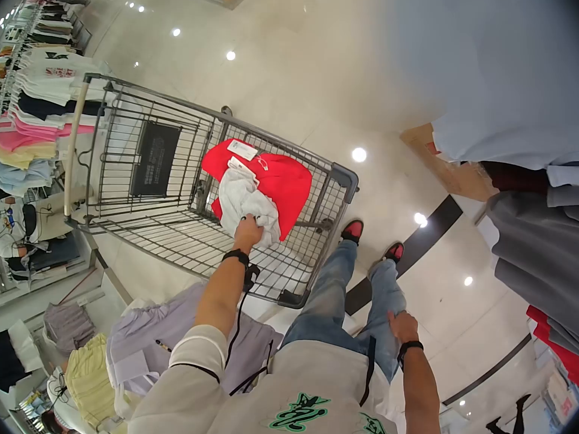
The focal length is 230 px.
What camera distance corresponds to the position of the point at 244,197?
2.401ft

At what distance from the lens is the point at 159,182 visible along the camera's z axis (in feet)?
2.355

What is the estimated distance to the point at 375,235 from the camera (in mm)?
1175

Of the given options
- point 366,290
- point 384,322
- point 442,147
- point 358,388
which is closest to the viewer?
point 358,388

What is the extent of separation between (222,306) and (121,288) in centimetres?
210.7

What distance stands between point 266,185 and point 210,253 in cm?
29.3

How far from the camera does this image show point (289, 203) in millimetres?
766

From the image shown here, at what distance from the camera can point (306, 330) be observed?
21.47 inches

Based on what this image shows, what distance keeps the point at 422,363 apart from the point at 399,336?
0.510 feet

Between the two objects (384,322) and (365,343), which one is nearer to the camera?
(365,343)

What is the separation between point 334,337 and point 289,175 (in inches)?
20.04

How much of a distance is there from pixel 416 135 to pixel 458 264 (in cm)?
74.8

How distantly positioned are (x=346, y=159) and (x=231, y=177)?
687 millimetres

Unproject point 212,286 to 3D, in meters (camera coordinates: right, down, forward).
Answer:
(-0.142, 0.130, 0.399)

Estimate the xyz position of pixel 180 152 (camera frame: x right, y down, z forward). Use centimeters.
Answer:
(-39.2, -23.2, 74.4)

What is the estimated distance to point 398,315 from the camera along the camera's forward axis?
0.612 meters

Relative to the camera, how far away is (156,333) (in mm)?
528

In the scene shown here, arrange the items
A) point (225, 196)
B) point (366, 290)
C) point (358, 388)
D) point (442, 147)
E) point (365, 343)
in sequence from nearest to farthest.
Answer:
point (358, 388)
point (442, 147)
point (365, 343)
point (225, 196)
point (366, 290)

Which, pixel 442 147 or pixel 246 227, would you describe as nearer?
pixel 442 147

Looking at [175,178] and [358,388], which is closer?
[358,388]

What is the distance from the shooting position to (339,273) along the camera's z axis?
0.903 m

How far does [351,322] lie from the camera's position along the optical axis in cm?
117.7

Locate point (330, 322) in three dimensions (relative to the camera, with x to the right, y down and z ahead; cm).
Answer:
(11.4, 29.1, 58.1)
